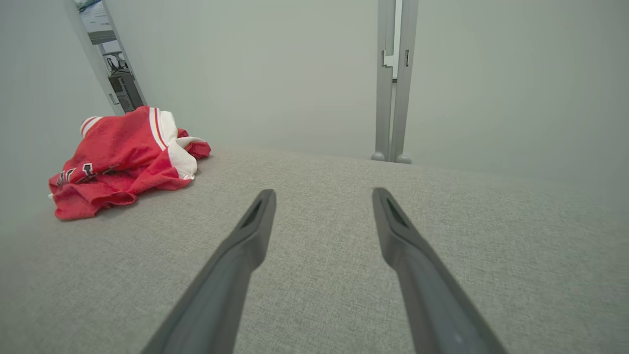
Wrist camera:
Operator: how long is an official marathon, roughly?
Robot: An official marathon is about 42.2 km long.
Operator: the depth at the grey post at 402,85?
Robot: Approximately 58.2cm
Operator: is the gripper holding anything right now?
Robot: No, there's nothing between the gripper's fingers.
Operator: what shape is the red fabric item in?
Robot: a loose, crumpled heap
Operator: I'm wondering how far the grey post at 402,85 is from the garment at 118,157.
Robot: Approximately 58.5cm
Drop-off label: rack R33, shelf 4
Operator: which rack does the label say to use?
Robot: The label says to use rack R33.
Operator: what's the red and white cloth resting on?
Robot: It's resting on the grey, speckled surface.
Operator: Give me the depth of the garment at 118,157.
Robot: Approximately 34.8cm
